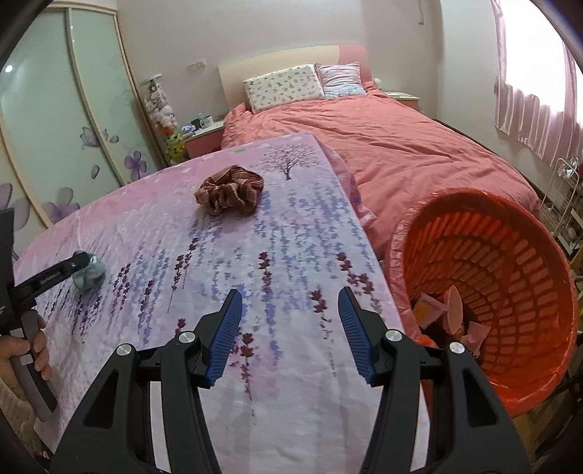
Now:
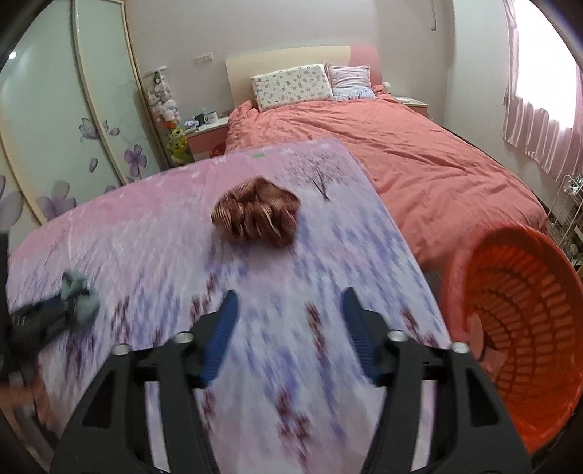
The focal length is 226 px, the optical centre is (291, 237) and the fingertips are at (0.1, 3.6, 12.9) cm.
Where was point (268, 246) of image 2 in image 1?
[237, 214]
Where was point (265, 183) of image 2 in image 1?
[238, 168]
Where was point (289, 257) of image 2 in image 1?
[252, 221]
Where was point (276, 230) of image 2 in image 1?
[241, 201]
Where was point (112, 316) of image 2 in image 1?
[115, 279]
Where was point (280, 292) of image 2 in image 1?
[242, 246]
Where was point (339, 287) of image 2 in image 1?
[288, 240]
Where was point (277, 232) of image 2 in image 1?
[242, 202]
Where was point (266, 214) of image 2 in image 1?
[234, 190]
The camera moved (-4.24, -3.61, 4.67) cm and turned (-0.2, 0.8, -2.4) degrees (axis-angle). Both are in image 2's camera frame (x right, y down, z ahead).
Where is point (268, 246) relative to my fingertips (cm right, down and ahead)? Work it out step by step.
Match in image 1: (237, 214)
Lens distortion: small
Corrected for the turn = (237, 214) rotated by (0.2, -0.8, 2.4) degrees = (235, 211)
Disparity in y = 211 − 246 = -35 px
Pixels from centre = 211 − 237 = -26 px
Depth = (focal length × move down − pixels from centre × move ahead) / disparity = (226 × (-3.61) − (-26) × 4.67) / (-35) = (-815.86 − (-121.42)) / (-35) = -694.44 / (-35) = 19.8 cm
Right of the camera = (x − centre x) × depth / focal length = (268 − 291) × 19.8 / 226 = -2.0 cm
Down from the camera = (y − centre y) × depth / focal length = (246 − 237) × 19.8 / 226 = 0.8 cm
Offset = (right, down, depth) − fingertips = (-2.0, 0.8, 19.8) − (0.1, 3.6, 12.9) = (-2.1, -2.8, 6.9) cm
Would closing now pinch that exact spot? no
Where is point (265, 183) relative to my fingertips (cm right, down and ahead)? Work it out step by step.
Match in image 1: (238, 168)
Lens distortion: too large to triangulate
Depth ≈ 22.1 cm
Right of the camera ≈ -2.6 cm
Down from the camera ≈ -5.5 cm
Offset = (right, down, depth) − fingertips = (-2.6, -5.5, 22.1) − (0.1, 3.6, 12.9) = (-2.7, -9.1, 9.2) cm
Would closing now pinch that exact spot? no
